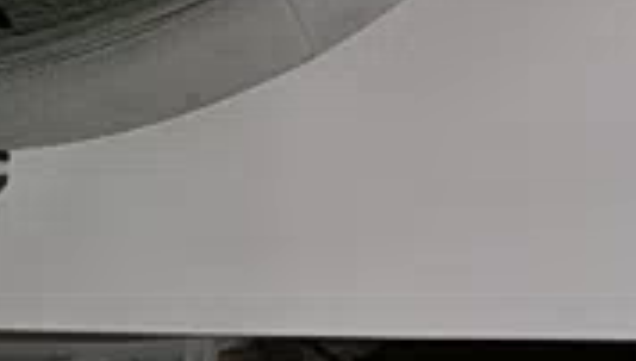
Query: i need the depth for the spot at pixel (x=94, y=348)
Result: 787 millimeters
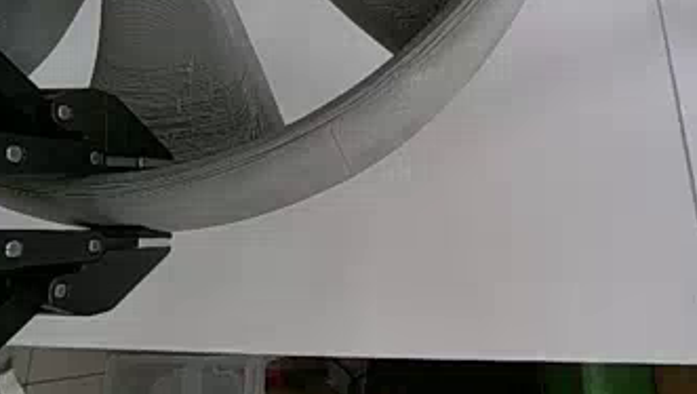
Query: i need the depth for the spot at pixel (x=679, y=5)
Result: 349 millimeters
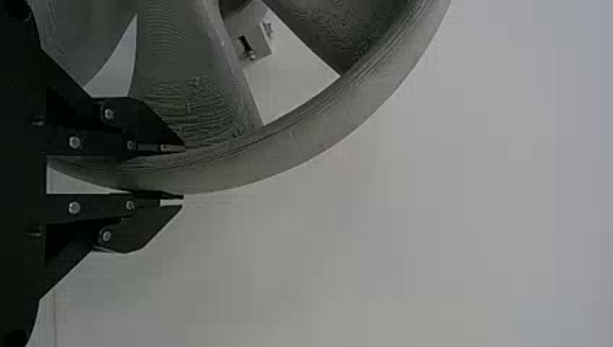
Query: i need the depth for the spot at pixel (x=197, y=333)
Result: 241 millimeters
